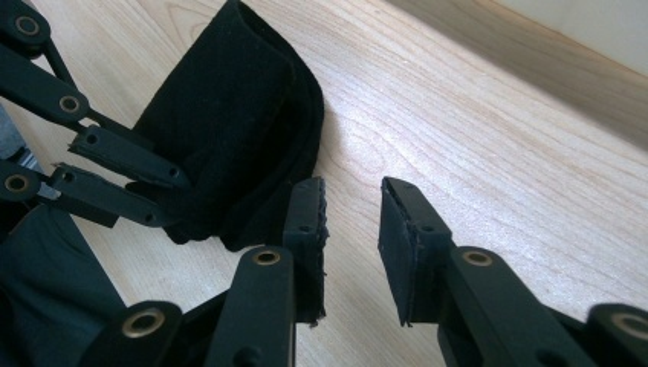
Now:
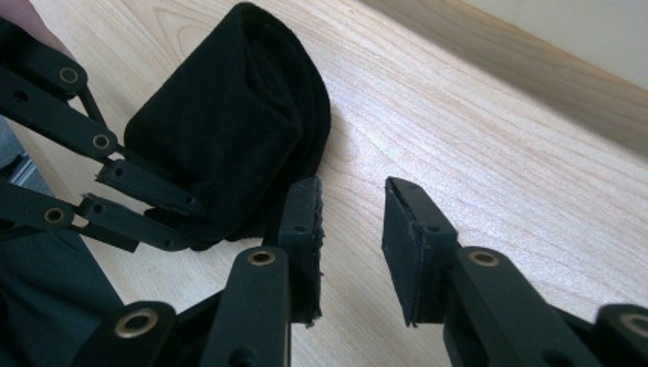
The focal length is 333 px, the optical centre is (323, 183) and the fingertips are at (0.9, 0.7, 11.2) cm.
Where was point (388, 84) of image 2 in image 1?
[419, 92]
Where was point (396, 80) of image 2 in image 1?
[427, 87]
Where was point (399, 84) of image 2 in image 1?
[430, 92]
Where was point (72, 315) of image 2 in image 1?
[79, 321]
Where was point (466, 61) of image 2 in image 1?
[504, 70]
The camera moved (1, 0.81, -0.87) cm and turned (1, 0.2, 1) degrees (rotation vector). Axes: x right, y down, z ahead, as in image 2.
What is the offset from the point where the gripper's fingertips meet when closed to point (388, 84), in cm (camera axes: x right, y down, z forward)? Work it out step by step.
Match in image 1: (419, 92)
Lens distortion: small
With the camera's turn undone = (419, 92) rotated by (-1, -0.2, -1) degrees = (416, 97)
Disparity in x = 416 - 388 = 28 px
Pixels from centre = 416 - 323 = 93 px
Depth = (focal length * move right - pixels from centre * move ahead) / disparity = (333 * 1 - 93 * (-0.87)) / 28 = (333 - (-80.91)) / 28 = 413.91 / 28 = 14.8 cm
Right of the camera = (x - centre x) * depth / focal length = (388 - 323) * 14.8 / 333 = 2.9 cm
Down from the camera = (y - centre y) * depth / focal length = (84 - 183) * 14.8 / 333 = -4.4 cm
From the fingertips = (right, down, depth) - fingertips = (2.9, -4.4, 14.8) - (0.9, 0.7, 11.2) = (2.0, -5.1, 3.6) cm
Between the fingers? no
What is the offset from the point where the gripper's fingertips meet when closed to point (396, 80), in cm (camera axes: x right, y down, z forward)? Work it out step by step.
Match in image 1: (427, 87)
Lens distortion: small
With the camera's turn undone = (427, 87) rotated by (-1, -0.2, -1) degrees = (424, 92)
Disparity in x = 424 - 396 = 28 px
Pixels from centre = 424 - 323 = 101 px
Depth = (focal length * move right - pixels from centre * move ahead) / disparity = (333 * 1 - 101 * (-0.87)) / 28 = (333 - (-87.87)) / 28 = 420.87 / 28 = 15.0 cm
Right of the camera = (x - centre x) * depth / focal length = (396 - 323) * 15.0 / 333 = 3.3 cm
Down from the camera = (y - centre y) * depth / focal length = (80 - 183) * 15.0 / 333 = -4.6 cm
From the fingertips = (right, down, depth) - fingertips = (3.3, -4.6, 15.0) - (0.9, 0.7, 11.2) = (2.4, -5.3, 3.8) cm
Between the fingers? no
